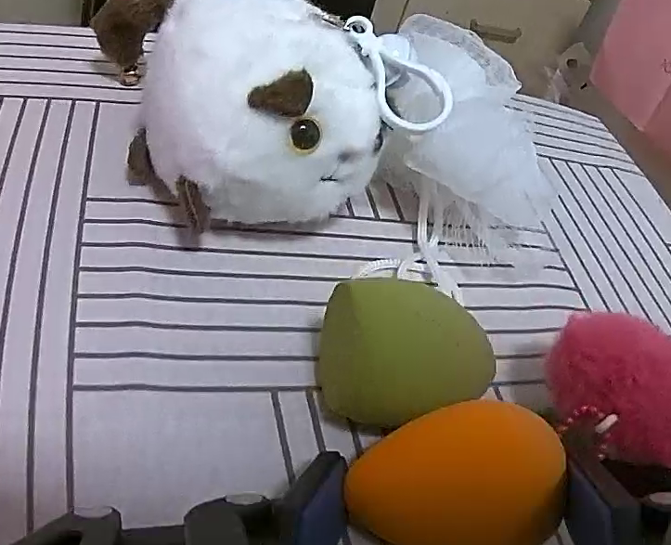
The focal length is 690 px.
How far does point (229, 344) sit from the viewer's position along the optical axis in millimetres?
195

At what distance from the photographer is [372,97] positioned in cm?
20.9

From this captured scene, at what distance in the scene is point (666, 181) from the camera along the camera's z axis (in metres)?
0.928

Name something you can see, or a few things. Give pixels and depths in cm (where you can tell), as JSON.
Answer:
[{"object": "pompom", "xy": [638, 388], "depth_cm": 16.9}, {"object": "white plush toy", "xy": [257, 142], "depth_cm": 19.2}, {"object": "white mesh puff", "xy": [475, 151]}, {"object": "green sponge", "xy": [401, 351], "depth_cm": 17.1}]

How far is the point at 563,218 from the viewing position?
29.1cm

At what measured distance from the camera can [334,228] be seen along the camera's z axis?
0.796ft

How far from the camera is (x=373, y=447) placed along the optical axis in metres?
0.151

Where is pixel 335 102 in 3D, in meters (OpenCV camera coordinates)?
(-0.001, -0.050, 0.200)

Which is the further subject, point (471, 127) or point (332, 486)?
point (471, 127)

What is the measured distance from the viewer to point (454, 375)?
174 millimetres

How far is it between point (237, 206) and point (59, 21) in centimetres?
88.7

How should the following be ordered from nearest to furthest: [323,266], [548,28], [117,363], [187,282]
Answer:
[117,363], [187,282], [323,266], [548,28]

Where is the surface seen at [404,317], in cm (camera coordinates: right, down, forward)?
(1.7, 1.1, 17.5)

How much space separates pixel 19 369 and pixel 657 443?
169 millimetres

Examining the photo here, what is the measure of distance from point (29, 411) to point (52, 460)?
0.015 meters

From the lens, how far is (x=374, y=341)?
0.559 feet

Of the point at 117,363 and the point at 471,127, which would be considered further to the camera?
the point at 471,127

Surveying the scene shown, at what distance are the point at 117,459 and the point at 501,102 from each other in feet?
0.562
